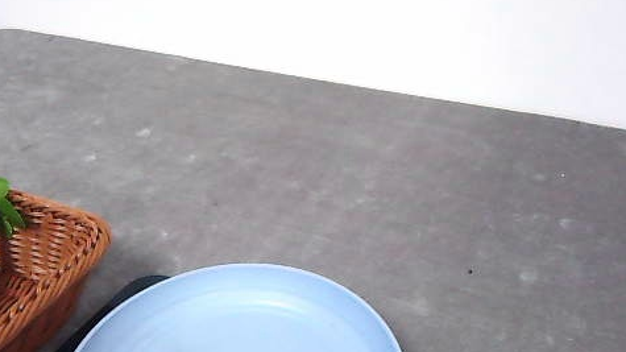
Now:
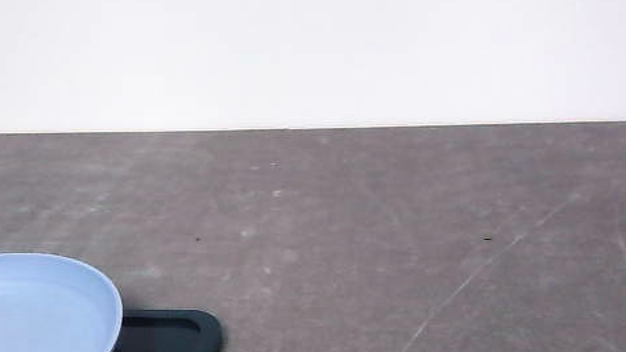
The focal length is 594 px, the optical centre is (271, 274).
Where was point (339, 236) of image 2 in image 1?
out of view
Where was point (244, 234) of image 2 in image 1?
[524, 277]
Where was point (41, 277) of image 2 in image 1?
[322, 303]
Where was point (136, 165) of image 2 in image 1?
[405, 145]
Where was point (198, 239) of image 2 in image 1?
[471, 271]
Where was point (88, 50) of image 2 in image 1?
[380, 2]
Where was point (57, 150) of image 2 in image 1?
[325, 107]
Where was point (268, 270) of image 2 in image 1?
[550, 341]
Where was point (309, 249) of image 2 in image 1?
[601, 322]
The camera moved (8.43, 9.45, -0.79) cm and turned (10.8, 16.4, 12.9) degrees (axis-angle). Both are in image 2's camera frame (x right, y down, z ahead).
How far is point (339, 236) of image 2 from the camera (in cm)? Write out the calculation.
Match in image 1: out of view, so can't triangulate
Depth ≈ 47.2 cm
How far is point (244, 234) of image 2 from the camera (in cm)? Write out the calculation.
Match in image 1: (524, 277)
Lens distortion: small
Without the rotation = (524, 277) rotated by (-10.8, -16.4, -12.9) degrees = (350, 351)
Shift in y = 351 − 234 = 117 px
Pixels from centre = 351 − 274 = 77 px
Depth = (focal length × move down − pixels from centre × move ahead) / shift = (594 × 9.45 − 77 × (-0.79)) / 117 = (5613.3 − (-60.83)) / 117 = 5674.13 / 117 = 48.5 cm
